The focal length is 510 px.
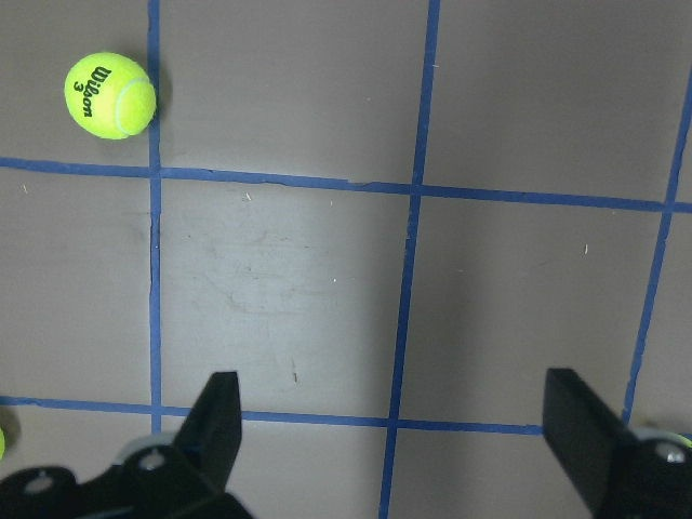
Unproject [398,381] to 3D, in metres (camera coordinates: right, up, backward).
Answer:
(0.043, -0.123, -0.502)

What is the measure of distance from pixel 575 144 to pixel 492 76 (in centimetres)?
9.8

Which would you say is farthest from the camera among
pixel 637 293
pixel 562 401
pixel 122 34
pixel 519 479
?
pixel 519 479

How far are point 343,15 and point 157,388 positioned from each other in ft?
1.275

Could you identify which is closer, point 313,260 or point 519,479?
point 313,260

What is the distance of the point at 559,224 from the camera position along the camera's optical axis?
1.548 feet

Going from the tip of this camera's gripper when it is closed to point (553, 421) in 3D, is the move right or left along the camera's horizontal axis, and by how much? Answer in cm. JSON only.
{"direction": "right", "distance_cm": 4.3}

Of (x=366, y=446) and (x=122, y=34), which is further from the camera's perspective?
(x=366, y=446)

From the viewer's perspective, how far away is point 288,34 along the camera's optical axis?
431mm

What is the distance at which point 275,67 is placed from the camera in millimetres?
436

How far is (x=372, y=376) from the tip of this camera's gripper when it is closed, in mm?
351

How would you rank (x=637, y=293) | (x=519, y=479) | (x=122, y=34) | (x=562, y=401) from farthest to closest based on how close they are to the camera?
(x=519, y=479) → (x=637, y=293) → (x=122, y=34) → (x=562, y=401)

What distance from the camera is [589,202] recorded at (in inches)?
18.39

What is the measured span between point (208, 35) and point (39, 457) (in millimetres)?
447

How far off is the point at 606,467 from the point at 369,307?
0.380 meters

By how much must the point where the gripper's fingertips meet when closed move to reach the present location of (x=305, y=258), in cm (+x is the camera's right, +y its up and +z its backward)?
(-5.8, 3.8, -31.4)

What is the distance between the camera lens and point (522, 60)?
0.440 metres

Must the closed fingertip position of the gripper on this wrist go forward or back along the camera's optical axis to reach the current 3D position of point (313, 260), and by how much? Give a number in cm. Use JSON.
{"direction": "forward", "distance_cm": 31.5}

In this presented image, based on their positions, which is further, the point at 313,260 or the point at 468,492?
the point at 468,492

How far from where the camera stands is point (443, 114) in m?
0.448

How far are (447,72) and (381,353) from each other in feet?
0.872

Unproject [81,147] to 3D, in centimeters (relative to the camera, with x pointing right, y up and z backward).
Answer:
(-24.2, 9.8, -44.7)

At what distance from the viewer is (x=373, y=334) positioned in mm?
491

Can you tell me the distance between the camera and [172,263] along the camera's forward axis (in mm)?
472

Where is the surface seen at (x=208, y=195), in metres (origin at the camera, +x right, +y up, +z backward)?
(-0.133, 0.057, -0.459)

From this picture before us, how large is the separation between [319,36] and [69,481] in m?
0.410

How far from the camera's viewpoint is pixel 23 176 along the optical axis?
17.77 inches
